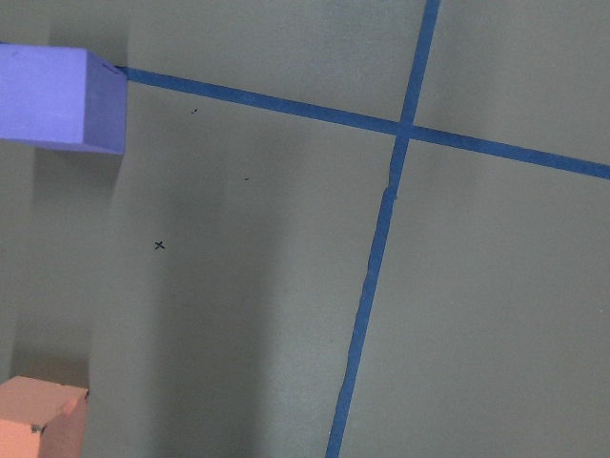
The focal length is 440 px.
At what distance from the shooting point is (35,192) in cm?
34.1

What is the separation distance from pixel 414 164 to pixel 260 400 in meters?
0.218

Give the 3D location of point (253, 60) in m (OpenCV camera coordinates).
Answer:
(-0.040, -0.126, 0.332)

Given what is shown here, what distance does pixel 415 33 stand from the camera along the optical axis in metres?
0.328

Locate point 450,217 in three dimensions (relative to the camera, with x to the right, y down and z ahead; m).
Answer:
(0.110, -0.008, 0.335)

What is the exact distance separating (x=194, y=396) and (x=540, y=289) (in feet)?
0.921

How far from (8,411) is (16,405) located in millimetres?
12

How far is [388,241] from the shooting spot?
337mm

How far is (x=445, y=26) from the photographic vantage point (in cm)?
32.7

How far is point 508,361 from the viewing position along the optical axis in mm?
340

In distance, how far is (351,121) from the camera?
0.333 metres

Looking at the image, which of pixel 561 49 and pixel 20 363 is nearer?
pixel 561 49

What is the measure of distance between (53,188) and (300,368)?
0.778 feet

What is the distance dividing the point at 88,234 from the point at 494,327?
32.2 centimetres

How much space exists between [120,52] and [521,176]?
318 millimetres

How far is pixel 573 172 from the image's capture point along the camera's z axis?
1.086 feet

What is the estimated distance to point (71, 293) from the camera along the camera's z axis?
0.345 m

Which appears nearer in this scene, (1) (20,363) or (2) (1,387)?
(2) (1,387)

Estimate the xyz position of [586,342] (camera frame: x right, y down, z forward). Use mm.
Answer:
(216, 88, 338)

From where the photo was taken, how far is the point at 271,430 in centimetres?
34.8
